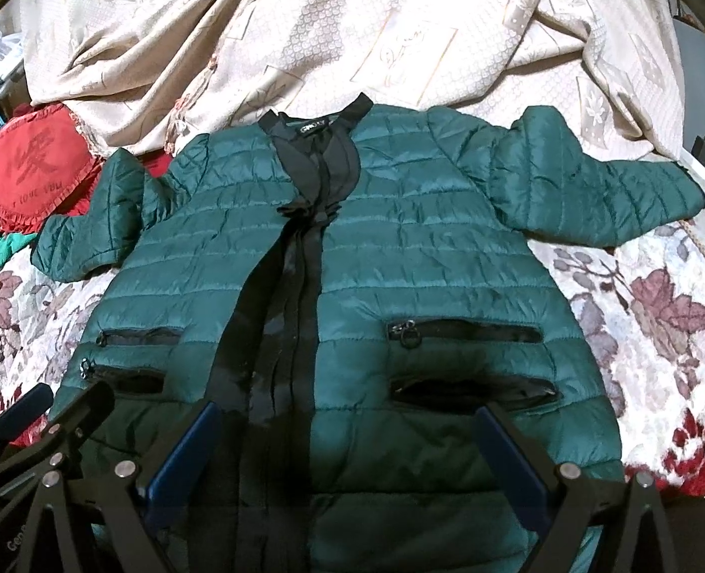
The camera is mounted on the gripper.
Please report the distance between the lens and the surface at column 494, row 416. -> 9.0cm.
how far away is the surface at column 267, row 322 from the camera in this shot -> 22.0cm.
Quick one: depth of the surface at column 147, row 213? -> 34.0cm.
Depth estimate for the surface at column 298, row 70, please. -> 40.2cm.
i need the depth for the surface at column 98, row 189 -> 31.0cm.
